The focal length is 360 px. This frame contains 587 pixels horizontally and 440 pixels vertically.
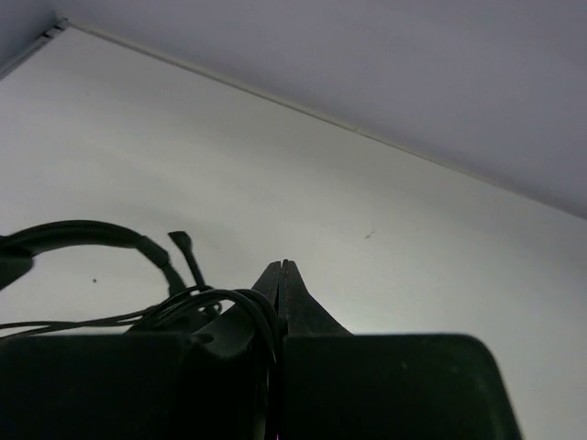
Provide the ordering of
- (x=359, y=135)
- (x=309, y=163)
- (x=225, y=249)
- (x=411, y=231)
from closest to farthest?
(x=225, y=249), (x=411, y=231), (x=309, y=163), (x=359, y=135)

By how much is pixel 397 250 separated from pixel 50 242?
433mm

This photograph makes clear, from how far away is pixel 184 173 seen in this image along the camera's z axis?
549 millimetres

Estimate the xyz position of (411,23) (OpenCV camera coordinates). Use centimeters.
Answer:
(15.6, -26.9, 48.4)

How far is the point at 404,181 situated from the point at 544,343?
303 millimetres

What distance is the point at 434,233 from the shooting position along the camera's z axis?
557 millimetres

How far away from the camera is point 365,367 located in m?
0.03

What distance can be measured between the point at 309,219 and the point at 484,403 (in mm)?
510

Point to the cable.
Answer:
(228,298)

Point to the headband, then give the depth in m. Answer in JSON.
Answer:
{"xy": [83, 232], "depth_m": 0.233}

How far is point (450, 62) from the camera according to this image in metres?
0.51

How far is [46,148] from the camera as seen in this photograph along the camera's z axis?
538mm

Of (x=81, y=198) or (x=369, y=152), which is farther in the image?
(x=369, y=152)

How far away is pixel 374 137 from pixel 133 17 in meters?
0.49

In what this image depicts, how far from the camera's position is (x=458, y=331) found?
0.48 meters

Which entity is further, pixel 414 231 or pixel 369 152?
pixel 369 152

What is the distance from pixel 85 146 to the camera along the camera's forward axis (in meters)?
0.55

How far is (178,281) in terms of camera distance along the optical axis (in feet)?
0.82

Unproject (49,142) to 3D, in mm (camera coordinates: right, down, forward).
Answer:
(-373, -122, 545)
